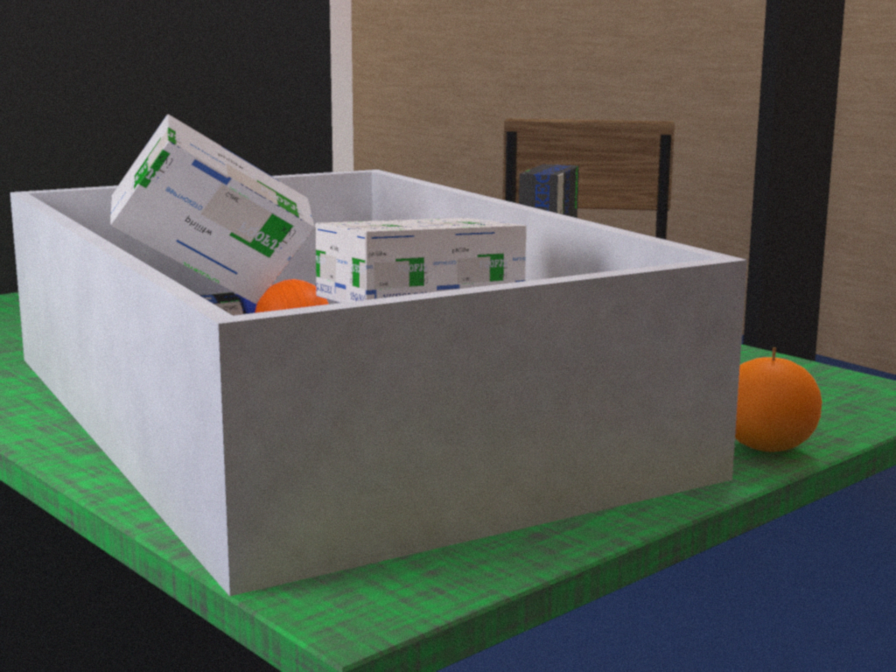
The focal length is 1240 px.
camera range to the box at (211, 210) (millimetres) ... 1175
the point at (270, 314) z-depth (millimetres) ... 729
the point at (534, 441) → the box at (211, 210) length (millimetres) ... 478
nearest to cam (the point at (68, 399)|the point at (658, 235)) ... point at (68, 399)
